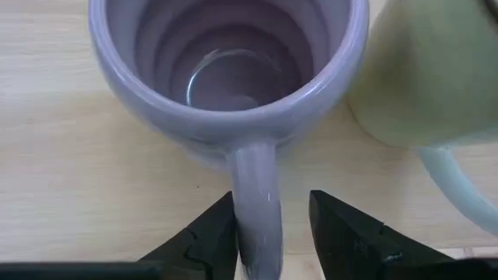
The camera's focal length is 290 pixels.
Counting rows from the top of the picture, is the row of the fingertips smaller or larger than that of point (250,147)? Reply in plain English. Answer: The row number is larger for the fingertips.
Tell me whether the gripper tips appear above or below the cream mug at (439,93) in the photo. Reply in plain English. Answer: The gripper tips appear below the cream mug at (439,93) in the photo.
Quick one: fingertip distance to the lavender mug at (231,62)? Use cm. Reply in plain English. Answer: The lavender mug at (231,62) lies roughly 9.1 cm from the fingertips.
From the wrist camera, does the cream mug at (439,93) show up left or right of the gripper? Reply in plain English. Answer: The cream mug at (439,93) is positioned to the gripper's right.
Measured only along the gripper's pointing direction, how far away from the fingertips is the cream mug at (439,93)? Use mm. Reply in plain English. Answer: The remaining forward travel before the fingers are even with the cream mug at (439,93) is 9 mm.
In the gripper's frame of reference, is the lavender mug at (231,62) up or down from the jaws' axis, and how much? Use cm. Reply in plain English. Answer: The TCP, moving up or down in the end effector's frame to center on the lavender mug at (231,62), needs to go 4.5 cm up.
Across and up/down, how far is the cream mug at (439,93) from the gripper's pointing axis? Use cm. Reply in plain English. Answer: Aligning the claw with the cream mug at (439,93) in the gripper's own frame takes 5.9 cm right and 3.9 cm up.
